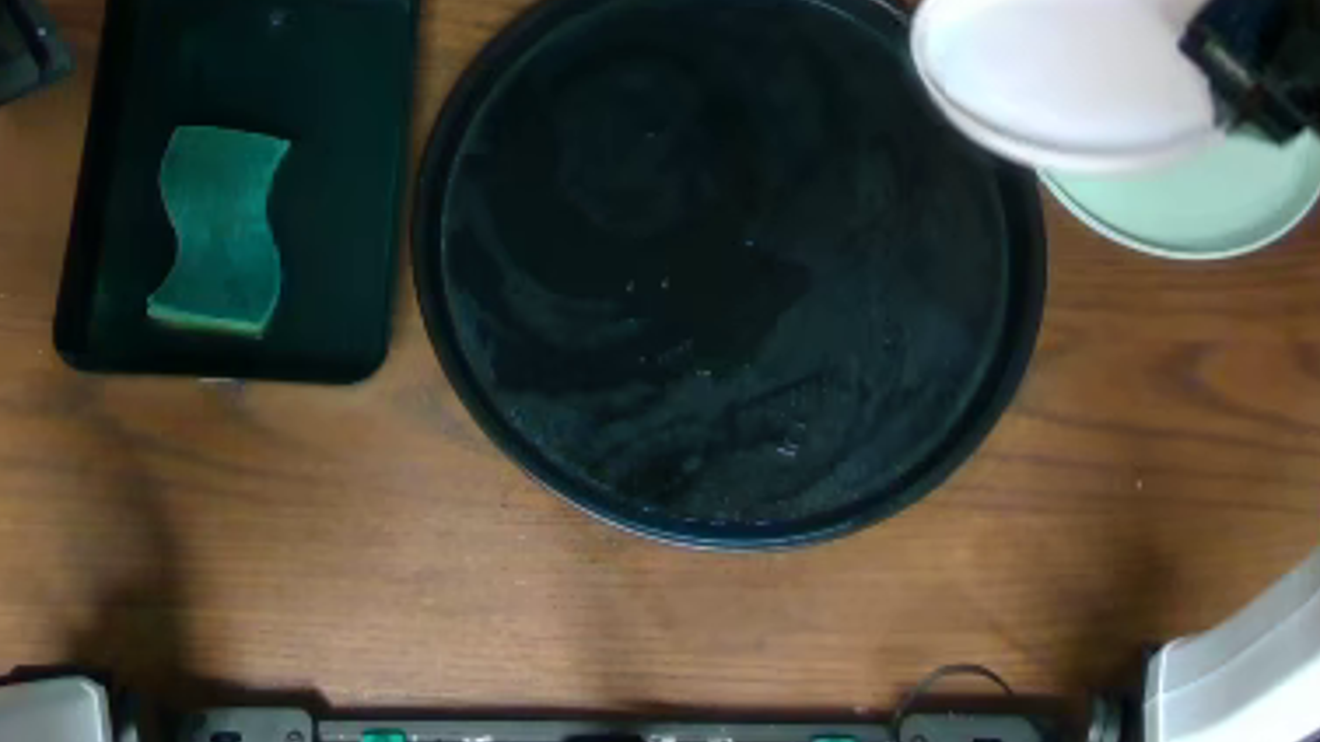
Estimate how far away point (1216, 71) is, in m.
0.77
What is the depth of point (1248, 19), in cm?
76.2
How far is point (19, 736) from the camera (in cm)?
60.0
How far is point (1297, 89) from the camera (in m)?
0.74
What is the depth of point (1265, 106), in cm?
76.9
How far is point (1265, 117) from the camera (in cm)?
76.7
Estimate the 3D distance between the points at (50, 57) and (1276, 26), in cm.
56.1
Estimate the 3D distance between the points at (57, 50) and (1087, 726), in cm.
55.1
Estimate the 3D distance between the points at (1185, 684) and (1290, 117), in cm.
27.6
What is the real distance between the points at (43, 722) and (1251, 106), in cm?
61.1
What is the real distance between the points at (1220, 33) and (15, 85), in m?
0.56
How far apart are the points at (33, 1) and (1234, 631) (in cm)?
56.9
